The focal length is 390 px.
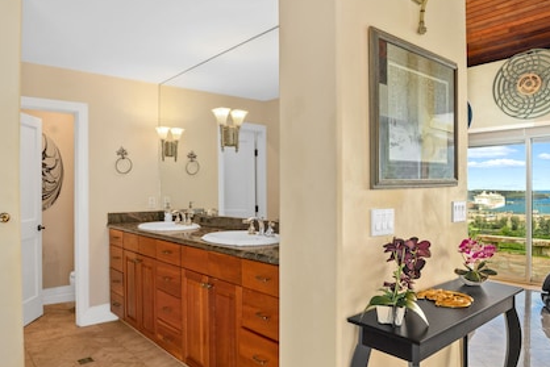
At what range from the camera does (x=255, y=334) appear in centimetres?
200

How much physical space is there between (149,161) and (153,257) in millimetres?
1441

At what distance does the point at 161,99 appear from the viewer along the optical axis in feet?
13.7

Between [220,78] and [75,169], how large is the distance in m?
1.66

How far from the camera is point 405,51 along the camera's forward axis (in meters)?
1.78

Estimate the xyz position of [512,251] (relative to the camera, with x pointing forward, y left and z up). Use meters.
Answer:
(5.35, -3.30, -0.96)

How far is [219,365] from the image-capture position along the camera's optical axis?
7.55 feet

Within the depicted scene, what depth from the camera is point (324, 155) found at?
1515mm

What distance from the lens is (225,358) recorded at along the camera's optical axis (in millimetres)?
2240

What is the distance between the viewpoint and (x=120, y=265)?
3.58 metres

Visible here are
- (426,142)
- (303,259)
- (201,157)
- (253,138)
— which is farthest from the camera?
(201,157)

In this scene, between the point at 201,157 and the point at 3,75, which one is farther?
the point at 201,157

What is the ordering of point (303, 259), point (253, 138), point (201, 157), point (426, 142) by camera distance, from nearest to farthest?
point (303, 259) < point (426, 142) < point (253, 138) < point (201, 157)

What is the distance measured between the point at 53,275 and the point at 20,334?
8.17 feet

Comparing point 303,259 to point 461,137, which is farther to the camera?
point 461,137

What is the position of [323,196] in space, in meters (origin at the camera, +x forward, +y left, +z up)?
(1.52, -0.19, -0.05)

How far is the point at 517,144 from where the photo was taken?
17.3 ft

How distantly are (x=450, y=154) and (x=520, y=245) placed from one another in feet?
13.5

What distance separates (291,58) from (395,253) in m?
0.91

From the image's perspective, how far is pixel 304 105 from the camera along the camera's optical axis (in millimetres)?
1605

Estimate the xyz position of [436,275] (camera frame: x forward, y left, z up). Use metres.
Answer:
(1.99, -0.83, -0.48)

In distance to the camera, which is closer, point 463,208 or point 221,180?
point 463,208

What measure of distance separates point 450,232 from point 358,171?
3.01 ft
